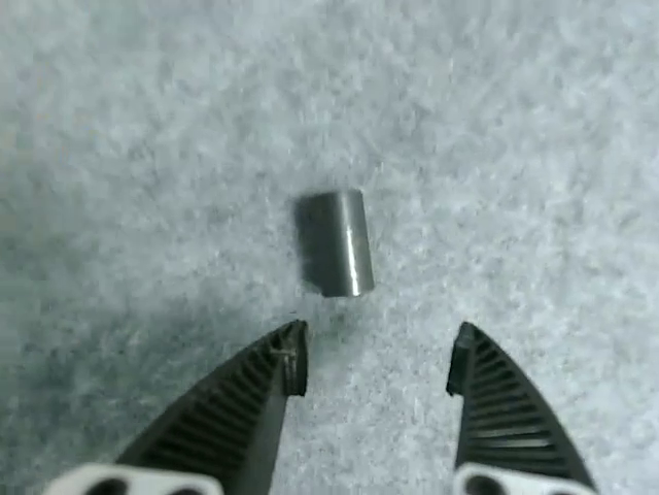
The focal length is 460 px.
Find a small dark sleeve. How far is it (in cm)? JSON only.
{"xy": [335, 242], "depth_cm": 14.8}
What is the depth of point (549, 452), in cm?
8.1
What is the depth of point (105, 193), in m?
0.16
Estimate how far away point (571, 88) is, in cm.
16.3
